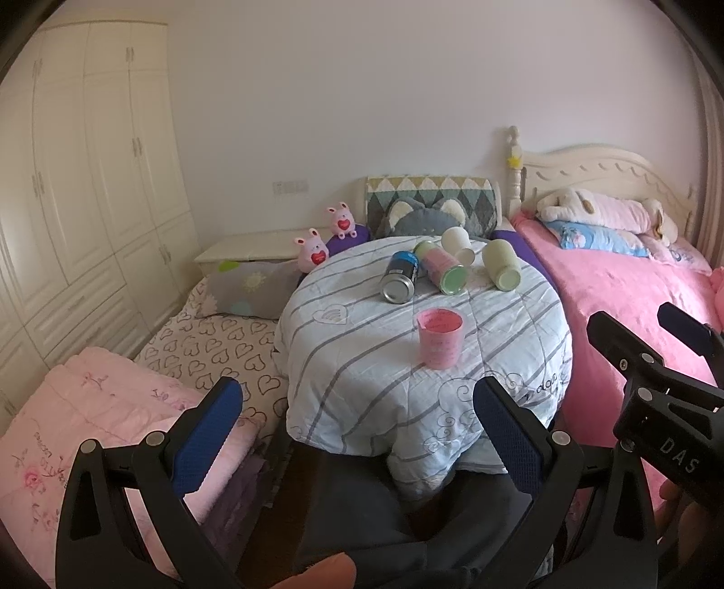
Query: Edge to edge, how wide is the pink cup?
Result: 2.2 in.
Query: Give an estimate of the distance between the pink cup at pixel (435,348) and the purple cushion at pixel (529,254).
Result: 33.9 in.
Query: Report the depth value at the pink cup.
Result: 13.6 in.
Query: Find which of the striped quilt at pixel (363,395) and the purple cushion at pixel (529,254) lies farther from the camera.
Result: The purple cushion.
